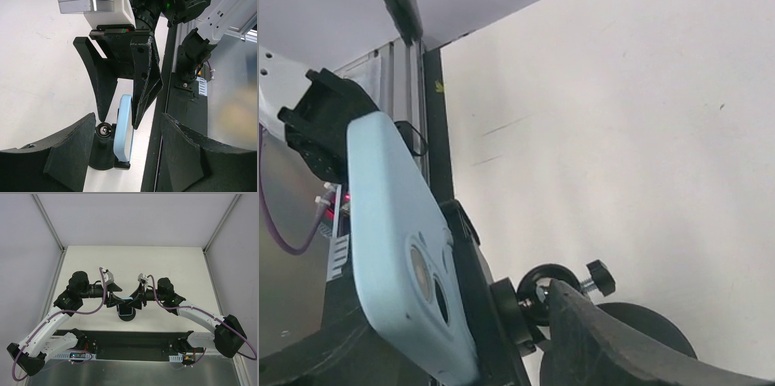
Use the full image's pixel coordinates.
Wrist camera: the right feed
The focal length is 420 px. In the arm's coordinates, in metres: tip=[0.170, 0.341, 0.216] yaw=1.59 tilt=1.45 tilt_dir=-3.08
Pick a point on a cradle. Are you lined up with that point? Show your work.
Cradle: at (491, 333)
Where the gripper would land if it went straight down: (477, 291)
Offset right in the picture ~ -0.001 m
Offset up in the picture ~ -0.010 m
Picture right, in the arm's axes = (cos(yaw), sin(yaw)) = (cos(1.59), sin(1.59)) = (-0.019, 1.000)
Picture up, in the arm's axes = (-sin(yaw), cos(yaw)) = (-1.000, -0.019)
Move = offset right * picture right + offset up * picture up = -0.001 * (-0.019, 1.000) + (-0.010) * (-1.000, -0.019) = (0.010, -0.001) m
Target = tip + move = (0.170, 0.341) + (0.010, -0.001) = (0.180, 0.340) m
Distance to move = sqrt(0.010**2 + (-0.001)**2) = 0.010 m
Lined up (within 0.02 m)? 0.010 < 0.02, so yes
